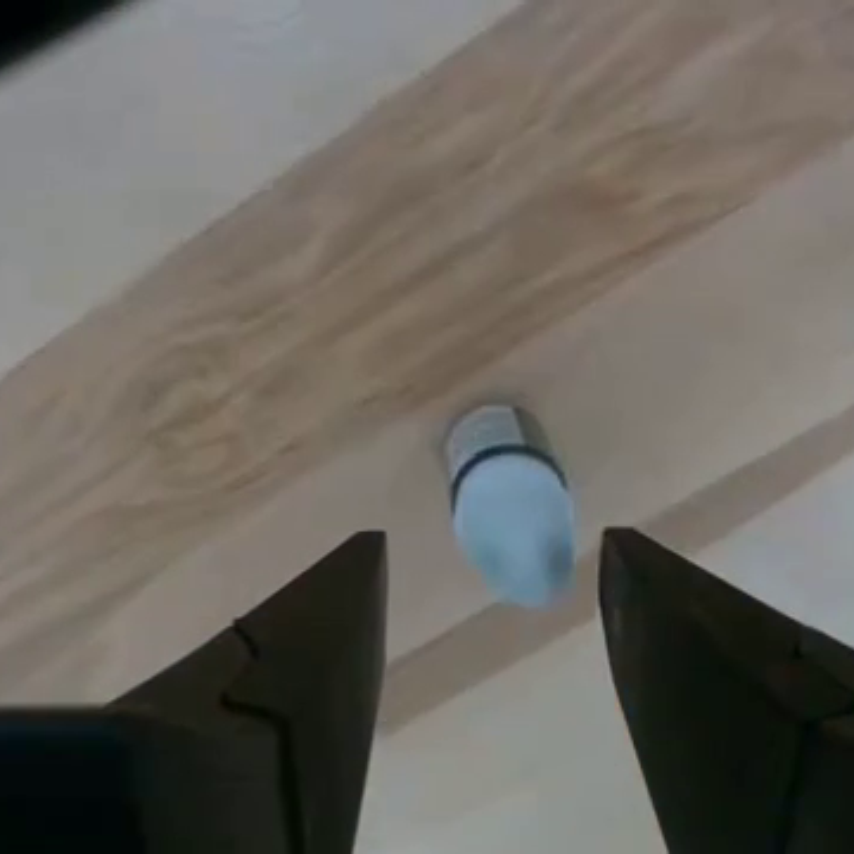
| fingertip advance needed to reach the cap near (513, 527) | 1.0 cm |
